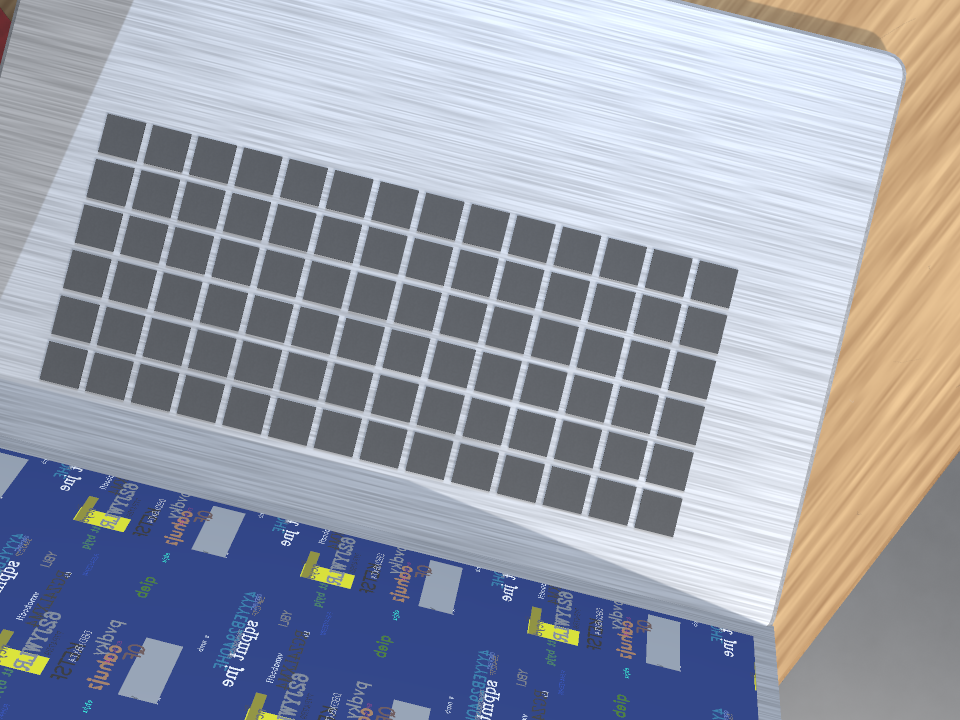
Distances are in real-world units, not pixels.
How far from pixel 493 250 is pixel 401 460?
0.304 ft

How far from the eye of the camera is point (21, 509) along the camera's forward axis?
61.3 cm

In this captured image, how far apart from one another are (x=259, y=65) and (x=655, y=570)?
10.22 inches

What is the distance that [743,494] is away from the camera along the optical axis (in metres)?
0.654

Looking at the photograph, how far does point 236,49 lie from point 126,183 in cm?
7.0

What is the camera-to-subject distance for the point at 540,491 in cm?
65.4

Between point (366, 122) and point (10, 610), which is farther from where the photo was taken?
point (366, 122)

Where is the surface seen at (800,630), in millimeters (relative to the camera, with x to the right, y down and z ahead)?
(132, 111, 666)

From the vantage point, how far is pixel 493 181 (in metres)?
0.658

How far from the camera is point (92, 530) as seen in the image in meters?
0.611

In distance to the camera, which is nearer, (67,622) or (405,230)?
(67,622)

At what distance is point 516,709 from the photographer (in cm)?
57.2

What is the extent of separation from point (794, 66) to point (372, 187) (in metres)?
0.178

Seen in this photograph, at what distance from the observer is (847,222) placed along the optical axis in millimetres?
657

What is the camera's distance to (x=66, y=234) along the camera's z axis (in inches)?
25.87

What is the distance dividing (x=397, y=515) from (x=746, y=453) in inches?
5.62

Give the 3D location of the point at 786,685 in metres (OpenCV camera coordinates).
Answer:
(0.254, 0.270, 1.347)

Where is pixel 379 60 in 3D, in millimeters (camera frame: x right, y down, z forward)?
(-41, -122, 659)

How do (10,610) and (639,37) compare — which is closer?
(10,610)

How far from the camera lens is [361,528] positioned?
65.2 cm

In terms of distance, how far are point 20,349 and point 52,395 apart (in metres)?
0.023
